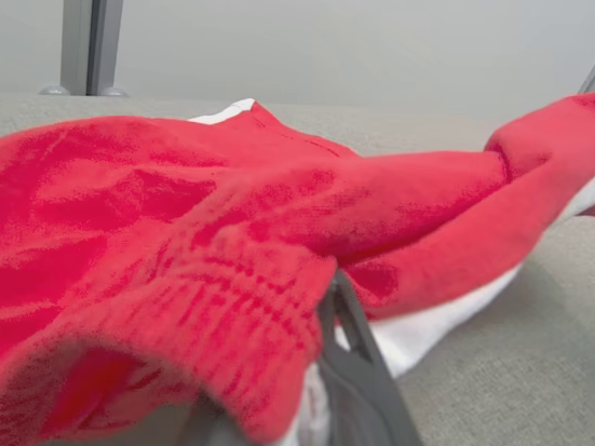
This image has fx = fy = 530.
Question: What depth would a depth sensor at the camera report for the spot at (338, 72)?
Answer: The spot at (338, 72) sits about 80.8 cm away.

Question: Of the spot at (39, 72) and the spot at (278, 75), which is a longer way from the camera?
Answer: It would be the spot at (278, 75).

Question: How much distance separates the camera from the spot at (461, 24)?
Answer: The spot at (461, 24) sits about 85.9 cm away.

Question: Who's closer to the camera, the spot at (145, 53) or the spot at (545, 315)?
Answer: The spot at (545, 315) is closer to the camera.

Question: Checking: how far is the spot at (274, 49) from my camera right now?
Answer: The camera is 73.2 cm from the spot at (274, 49).

